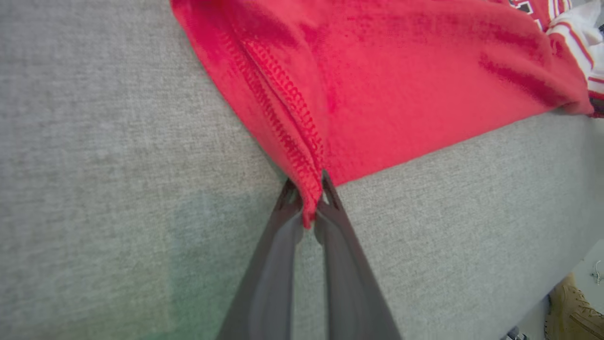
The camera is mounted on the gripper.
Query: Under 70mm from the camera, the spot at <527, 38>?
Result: No
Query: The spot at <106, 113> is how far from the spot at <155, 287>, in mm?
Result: About 62mm
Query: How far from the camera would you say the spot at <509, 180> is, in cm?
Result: About 15.1cm
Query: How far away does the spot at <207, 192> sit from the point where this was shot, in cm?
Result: About 8.5cm
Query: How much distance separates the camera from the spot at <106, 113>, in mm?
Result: About 77mm
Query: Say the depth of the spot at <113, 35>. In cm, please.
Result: About 8.0cm
